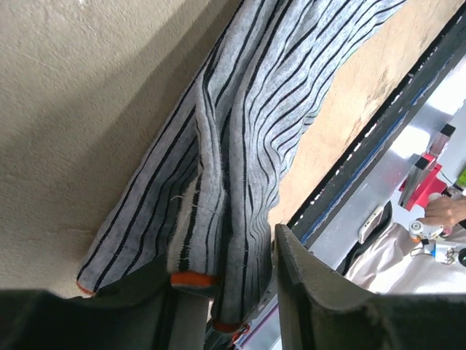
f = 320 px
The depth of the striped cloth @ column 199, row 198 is 9 cm.
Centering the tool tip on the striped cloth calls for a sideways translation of 1 cm to the left.
